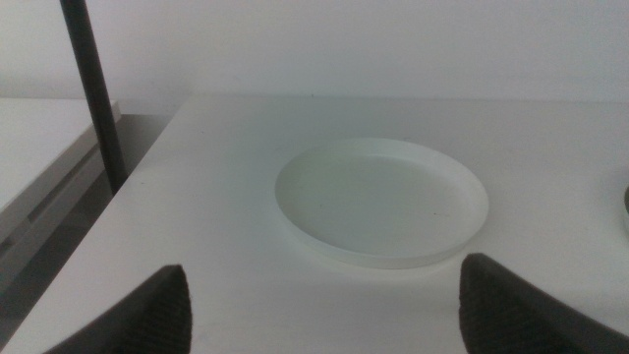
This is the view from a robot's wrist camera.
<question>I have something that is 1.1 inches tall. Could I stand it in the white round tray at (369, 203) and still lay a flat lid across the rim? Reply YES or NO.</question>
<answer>NO</answer>
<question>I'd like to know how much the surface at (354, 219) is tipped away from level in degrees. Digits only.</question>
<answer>0</answer>
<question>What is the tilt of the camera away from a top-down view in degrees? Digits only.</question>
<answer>58</answer>
